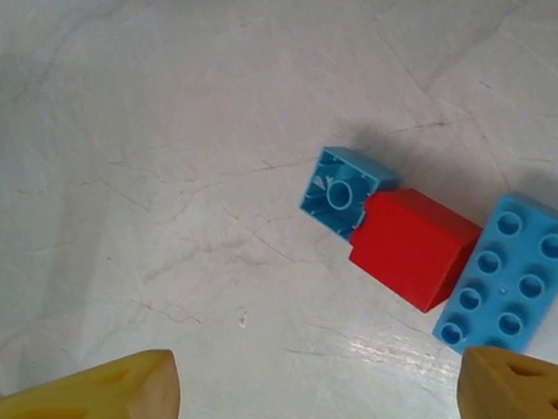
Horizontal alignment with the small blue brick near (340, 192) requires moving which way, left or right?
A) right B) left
A
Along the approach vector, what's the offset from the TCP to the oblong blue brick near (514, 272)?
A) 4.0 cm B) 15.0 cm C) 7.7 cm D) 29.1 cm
C
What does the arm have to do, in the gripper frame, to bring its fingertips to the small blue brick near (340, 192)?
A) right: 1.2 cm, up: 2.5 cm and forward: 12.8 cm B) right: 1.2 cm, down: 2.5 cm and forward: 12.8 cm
B
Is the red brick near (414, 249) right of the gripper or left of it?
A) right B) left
A
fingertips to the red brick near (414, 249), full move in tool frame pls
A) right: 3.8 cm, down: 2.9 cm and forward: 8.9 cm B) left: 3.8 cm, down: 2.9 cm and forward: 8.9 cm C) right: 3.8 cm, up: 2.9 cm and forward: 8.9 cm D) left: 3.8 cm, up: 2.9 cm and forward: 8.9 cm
A
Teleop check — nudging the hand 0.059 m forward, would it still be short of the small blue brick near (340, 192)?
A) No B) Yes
B
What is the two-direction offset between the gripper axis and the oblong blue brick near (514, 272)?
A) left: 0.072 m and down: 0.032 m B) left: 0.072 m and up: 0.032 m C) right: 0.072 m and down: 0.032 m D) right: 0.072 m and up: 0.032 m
C
